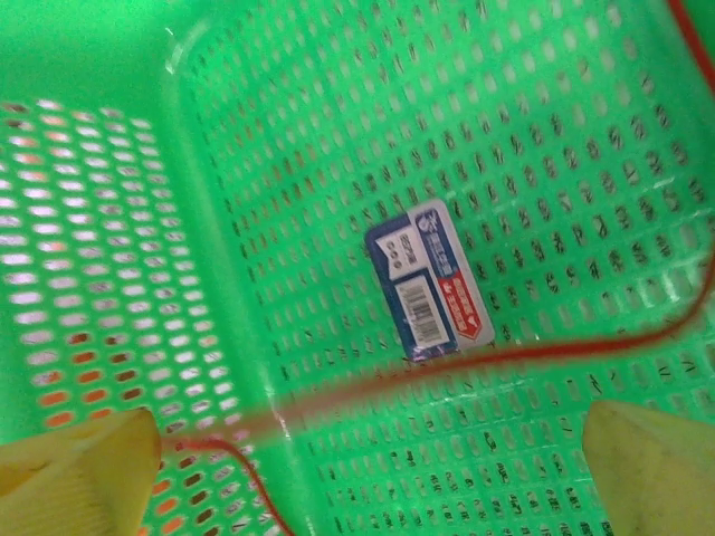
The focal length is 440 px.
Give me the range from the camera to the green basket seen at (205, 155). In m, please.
0.208 m.
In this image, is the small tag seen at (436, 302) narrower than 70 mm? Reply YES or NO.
YES.
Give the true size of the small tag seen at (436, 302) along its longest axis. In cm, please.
5.3 cm.
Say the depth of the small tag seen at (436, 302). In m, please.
0.160 m.
